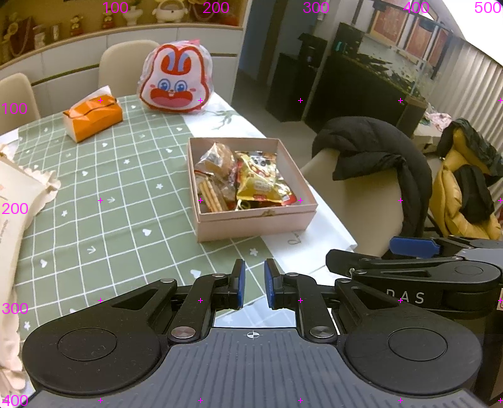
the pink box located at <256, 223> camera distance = 367 millimeters
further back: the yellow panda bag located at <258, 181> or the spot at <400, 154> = The spot at <400, 154>
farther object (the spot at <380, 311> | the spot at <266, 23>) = The spot at <266, 23>
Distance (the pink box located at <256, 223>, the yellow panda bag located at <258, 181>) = 68 millimeters
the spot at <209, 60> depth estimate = 549 millimeters
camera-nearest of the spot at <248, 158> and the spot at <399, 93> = The spot at <248, 158>
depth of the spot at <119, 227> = 347 millimeters
